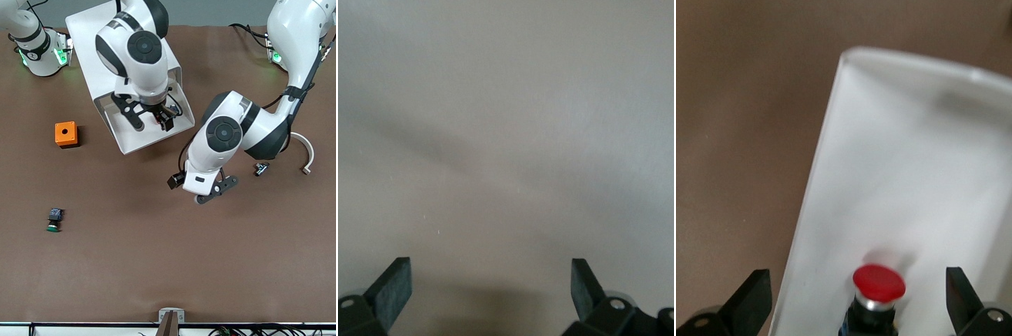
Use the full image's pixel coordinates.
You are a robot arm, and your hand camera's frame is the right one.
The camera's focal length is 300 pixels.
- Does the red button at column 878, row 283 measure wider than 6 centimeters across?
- No.
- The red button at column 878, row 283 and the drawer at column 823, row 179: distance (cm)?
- The distance separating the red button at column 878, row 283 and the drawer at column 823, row 179 is roughly 8.7 centimeters.
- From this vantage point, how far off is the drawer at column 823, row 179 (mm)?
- Looking through the camera, the drawer at column 823, row 179 is about 217 millimeters away.
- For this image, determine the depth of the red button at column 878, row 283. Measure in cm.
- The red button at column 878, row 283 sits 22.1 centimeters from the camera.
